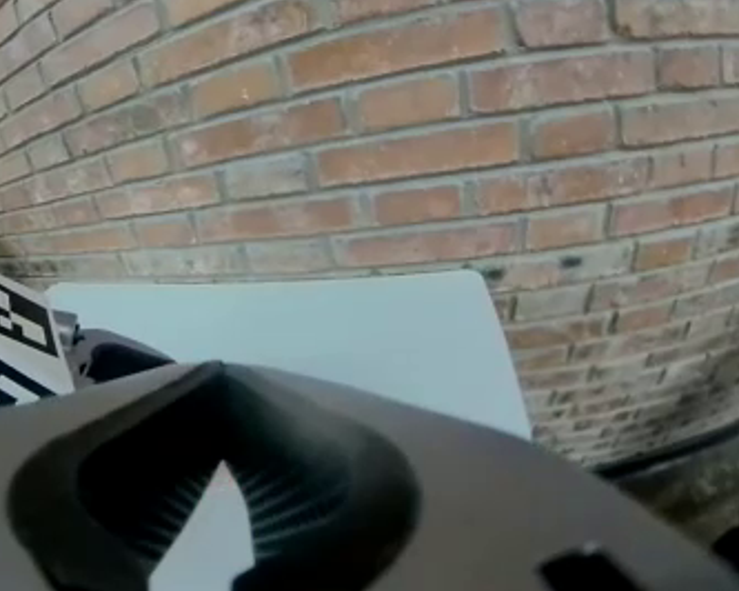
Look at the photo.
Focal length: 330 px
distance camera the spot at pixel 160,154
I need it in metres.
About 0.348 m.
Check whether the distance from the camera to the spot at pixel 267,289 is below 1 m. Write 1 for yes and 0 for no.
1
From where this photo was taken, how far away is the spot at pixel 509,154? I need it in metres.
About 0.362 m.
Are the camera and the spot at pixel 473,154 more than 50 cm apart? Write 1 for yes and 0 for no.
0
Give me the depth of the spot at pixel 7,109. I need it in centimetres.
About 27.1 cm.
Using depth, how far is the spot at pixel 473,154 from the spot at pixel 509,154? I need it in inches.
About 1.6 in.
